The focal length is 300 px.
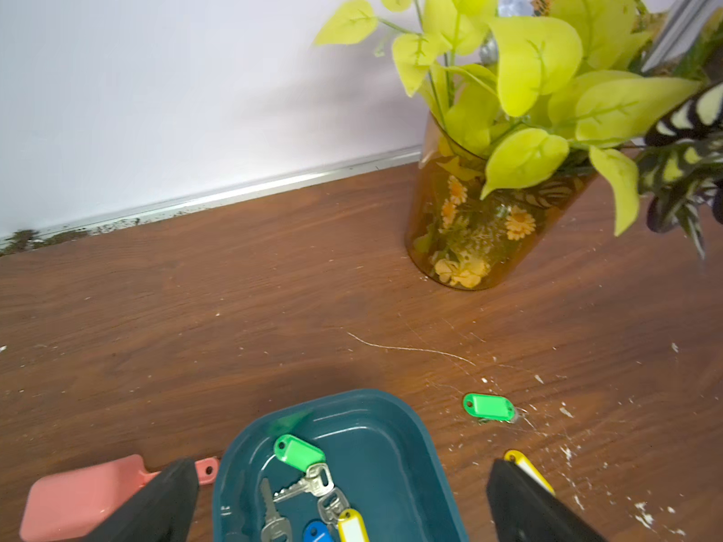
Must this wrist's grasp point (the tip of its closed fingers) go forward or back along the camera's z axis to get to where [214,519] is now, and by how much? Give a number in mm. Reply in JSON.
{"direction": "forward", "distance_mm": 103}

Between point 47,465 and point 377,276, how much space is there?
37.7 centimetres

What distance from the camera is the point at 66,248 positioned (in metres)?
0.373

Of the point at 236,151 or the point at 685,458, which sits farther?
the point at 236,151

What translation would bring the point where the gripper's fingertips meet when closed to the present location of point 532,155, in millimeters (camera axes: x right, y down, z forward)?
(110, -122, 108)

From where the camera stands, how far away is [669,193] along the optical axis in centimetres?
19.3

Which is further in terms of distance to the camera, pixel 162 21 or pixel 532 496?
pixel 162 21

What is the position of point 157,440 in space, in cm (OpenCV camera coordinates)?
(-19.6, 15.2, 26.5)

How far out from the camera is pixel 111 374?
0.294m

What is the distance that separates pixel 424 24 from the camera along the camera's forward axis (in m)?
0.226

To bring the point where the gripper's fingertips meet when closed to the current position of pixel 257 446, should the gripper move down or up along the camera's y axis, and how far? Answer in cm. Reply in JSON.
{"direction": "down", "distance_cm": 8.7}

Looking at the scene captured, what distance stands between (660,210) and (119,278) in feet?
1.667

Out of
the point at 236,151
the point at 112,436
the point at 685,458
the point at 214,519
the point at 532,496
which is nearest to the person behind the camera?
the point at 532,496

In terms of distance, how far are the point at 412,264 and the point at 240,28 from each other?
315 mm

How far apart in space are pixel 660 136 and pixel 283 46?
1.167 feet

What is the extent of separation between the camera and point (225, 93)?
14.75 inches

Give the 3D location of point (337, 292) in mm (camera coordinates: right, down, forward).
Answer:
(-31, 27, 367)

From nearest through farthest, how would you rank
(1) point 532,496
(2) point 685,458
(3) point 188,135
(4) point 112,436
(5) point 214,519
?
(1) point 532,496 < (5) point 214,519 < (4) point 112,436 < (2) point 685,458 < (3) point 188,135

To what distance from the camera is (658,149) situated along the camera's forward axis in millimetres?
182

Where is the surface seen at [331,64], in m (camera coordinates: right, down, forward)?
(-0.040, -0.242, 0.398)

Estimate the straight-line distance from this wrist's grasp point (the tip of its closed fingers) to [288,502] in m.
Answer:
0.210

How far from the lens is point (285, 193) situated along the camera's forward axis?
1.492 feet

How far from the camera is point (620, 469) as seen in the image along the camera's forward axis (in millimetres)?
291

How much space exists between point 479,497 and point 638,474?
15.3cm

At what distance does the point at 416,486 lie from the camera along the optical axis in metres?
0.251

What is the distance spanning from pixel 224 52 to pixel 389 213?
267 millimetres

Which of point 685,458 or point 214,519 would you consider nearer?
point 214,519
